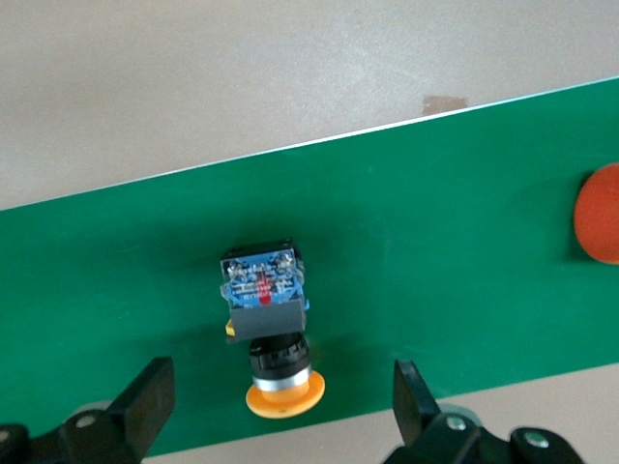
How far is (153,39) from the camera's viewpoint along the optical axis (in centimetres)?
23.0

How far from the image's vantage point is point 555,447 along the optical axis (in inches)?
3.65

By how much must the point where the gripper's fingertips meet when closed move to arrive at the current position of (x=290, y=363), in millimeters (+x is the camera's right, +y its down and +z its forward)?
(1, -1, 3)

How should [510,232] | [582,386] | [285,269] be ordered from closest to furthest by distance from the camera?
[285,269]
[510,232]
[582,386]

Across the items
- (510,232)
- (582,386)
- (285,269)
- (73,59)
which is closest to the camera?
(285,269)

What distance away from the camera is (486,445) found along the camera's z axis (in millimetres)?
101

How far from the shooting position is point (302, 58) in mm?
235

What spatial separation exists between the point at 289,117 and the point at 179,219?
0.104 m

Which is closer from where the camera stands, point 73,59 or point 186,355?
point 186,355

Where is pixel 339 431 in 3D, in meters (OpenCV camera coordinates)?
(0.022, 0.154, 0.289)

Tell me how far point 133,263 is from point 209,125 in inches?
4.10

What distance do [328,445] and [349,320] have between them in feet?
0.510

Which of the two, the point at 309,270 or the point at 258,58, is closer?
the point at 309,270

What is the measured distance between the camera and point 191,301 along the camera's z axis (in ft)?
0.626

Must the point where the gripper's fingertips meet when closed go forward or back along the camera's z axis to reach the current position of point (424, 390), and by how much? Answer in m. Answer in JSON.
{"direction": "back", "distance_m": 0.041}

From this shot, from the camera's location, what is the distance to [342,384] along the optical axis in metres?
0.201

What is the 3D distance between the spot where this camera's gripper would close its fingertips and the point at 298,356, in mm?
8

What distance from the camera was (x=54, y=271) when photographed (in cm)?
18.6

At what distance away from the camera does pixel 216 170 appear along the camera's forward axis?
178 millimetres

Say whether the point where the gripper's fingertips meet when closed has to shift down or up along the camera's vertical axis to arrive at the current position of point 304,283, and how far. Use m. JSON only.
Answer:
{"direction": "up", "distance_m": 0.034}

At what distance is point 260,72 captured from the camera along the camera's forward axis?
0.236 meters

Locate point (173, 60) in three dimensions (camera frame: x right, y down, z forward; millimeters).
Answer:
(-87, -109, 233)

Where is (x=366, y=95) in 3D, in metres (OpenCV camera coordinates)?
(0.035, -0.089, 0.240)

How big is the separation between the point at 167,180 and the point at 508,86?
217 millimetres

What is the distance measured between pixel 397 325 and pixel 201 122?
173mm

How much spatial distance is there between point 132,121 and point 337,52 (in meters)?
0.138
